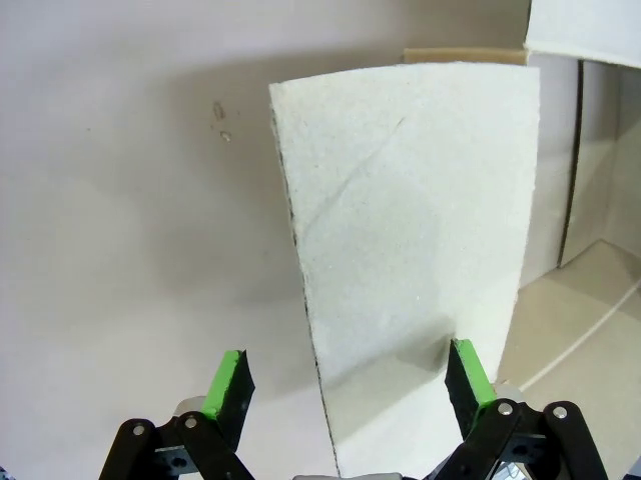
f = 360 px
Find the depth of the surface at (16, 278).
a: 58.0 cm
b: 16.5 cm
c: 30.9 cm
d: 8.8 cm
b
distance camera the surface at (287, 317)
a: 112.7 cm
b: 238.2 cm
c: 25.3 cm
d: 53.4 cm
c
Tell me which of the surface at (563, 350) and the surface at (263, 238) is more distant from the lens.
a: the surface at (263, 238)
b: the surface at (563, 350)
b
The surface at (390, 128) — depth?
a: 13.9 cm
b: 9.4 cm
c: 20.4 cm
b
